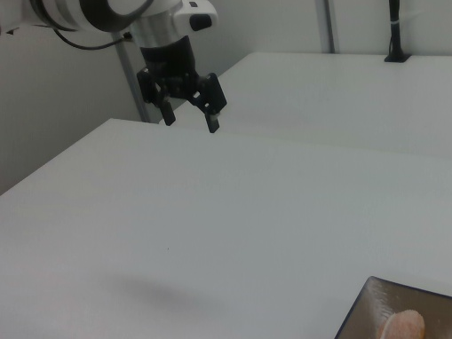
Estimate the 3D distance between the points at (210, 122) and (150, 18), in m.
0.197
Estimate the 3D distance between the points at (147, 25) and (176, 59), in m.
0.069
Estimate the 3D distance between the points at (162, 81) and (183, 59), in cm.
7.0
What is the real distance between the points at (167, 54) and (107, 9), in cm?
14.5
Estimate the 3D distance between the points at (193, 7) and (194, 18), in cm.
1.9
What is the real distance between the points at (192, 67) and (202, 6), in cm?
9.4
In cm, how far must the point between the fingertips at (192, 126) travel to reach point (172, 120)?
4.3
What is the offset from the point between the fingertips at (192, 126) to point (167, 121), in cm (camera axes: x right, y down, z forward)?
-4.4, -1.0, 0.6
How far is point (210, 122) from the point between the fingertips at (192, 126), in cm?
5.5
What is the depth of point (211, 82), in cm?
83.7
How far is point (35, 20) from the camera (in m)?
0.719
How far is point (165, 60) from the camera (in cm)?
80.5
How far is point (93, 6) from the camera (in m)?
0.659
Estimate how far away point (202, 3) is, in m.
0.817
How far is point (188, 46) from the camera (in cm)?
82.4
